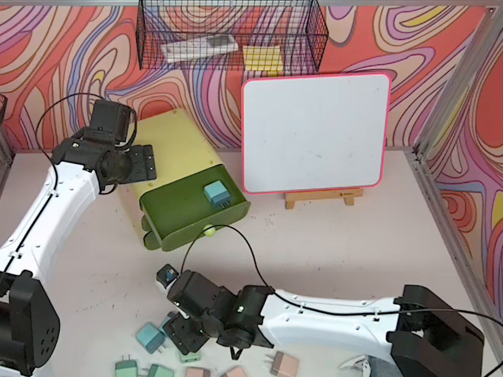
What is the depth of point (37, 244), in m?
0.506
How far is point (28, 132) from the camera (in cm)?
121.0
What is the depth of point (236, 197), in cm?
90.6
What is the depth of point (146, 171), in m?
0.790
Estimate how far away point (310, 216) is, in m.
1.096
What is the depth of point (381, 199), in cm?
110.3
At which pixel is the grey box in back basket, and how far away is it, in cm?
(202, 47), 90.8 cm
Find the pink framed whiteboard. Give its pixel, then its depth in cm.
(301, 132), 102.3 cm
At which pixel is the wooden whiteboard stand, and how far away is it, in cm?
(349, 193), 106.2 cm
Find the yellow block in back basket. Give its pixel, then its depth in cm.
(273, 64), 84.4 cm
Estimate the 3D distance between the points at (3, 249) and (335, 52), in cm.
85.7
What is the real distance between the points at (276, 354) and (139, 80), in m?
0.718
